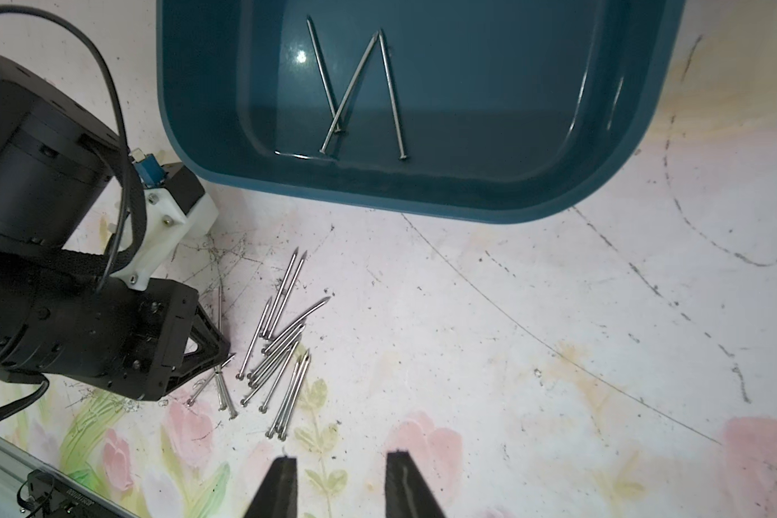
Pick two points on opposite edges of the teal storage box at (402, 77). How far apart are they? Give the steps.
Actual size ≈ 24.2 cm
Endpoints: (157, 77), (664, 77)
Apparent size = 664 − 157 = 507 px
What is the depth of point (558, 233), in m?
0.208
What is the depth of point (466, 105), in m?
0.214
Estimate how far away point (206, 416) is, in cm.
34.5
